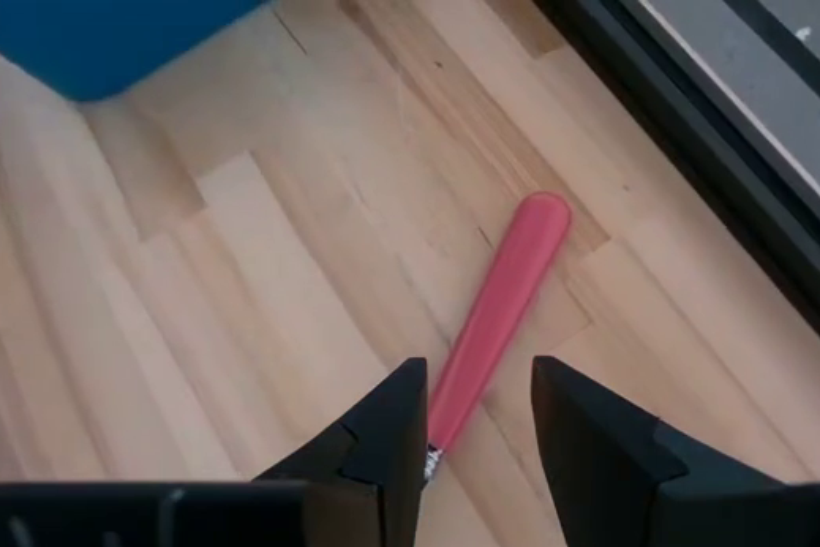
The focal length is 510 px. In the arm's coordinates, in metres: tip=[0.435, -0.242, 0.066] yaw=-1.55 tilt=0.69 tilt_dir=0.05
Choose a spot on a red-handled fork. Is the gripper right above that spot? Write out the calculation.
Red-handled fork: pixel (498, 323)
Spot straight below the gripper: (476, 403)
Error right in the picture ≈ 0.008 m
Error up in the picture ≈ 0.026 m
Picture right, in the arm's axes = (cos(yaw), sin(yaw)) = (cos(-1.55), sin(-1.55)) = (0.021, -1.000)
Picture up, in the arm's axes = (-sin(yaw), cos(yaw)) = (1.000, 0.021)
Move = error right × picture right + error up × picture up = 0.008 × (0.021, -1.000) + 0.026 × (1.000, 0.021) = (0.026, -0.007) m
Goal = tip + move = (0.435, -0.242) + (0.026, -0.007) = (0.461, -0.249) m
Distance to move = √(0.026² + (-0.007)²) = 0.027 m
Lined up (within 0.02 m)? 0.027 ≥ 0.02, so no
